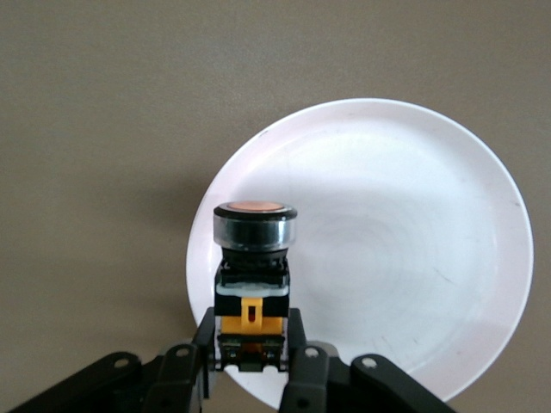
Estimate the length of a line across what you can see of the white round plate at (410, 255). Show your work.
True size ≈ 17.9 cm
Opposite edges: (212, 184), (530, 284)
Size in the image = √((530 - 212)² + (284 - 184)²) = 333 px
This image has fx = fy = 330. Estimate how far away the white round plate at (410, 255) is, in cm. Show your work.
Distance from the camera = focal length · true size / size in the image = 330 · 17.9 / 333 = 17.7 cm
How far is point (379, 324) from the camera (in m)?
0.20
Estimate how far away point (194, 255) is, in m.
0.18
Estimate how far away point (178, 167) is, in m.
0.19
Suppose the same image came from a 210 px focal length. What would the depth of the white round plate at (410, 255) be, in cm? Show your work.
Distance from the camera = focal length · true size / size in the image = 210 · 17.9 / 333 = 11.3 cm
